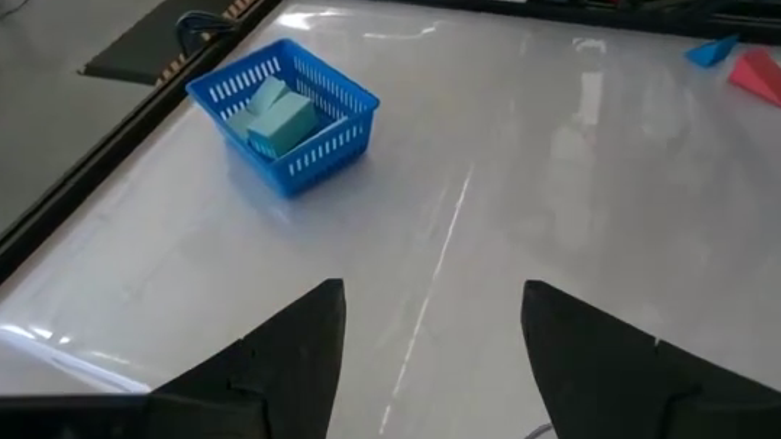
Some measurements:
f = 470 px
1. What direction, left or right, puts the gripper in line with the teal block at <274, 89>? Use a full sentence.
To grasp the teal block at <274, 89>, the jaws have to slide left.
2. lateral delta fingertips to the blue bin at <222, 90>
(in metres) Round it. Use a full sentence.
Relative to the jaws, the side-to-side position of the blue bin at <222, 90> is 0.18 m left.
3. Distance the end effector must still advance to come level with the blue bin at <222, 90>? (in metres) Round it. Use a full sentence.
Measured along the approach axis, the fingertips are short of the blue bin at <222, 90> by 0.37 m.
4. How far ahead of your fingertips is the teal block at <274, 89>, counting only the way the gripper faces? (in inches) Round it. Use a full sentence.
The remaining forward travel before the fingers are even with the teal block at <274, 89> is 15 in.
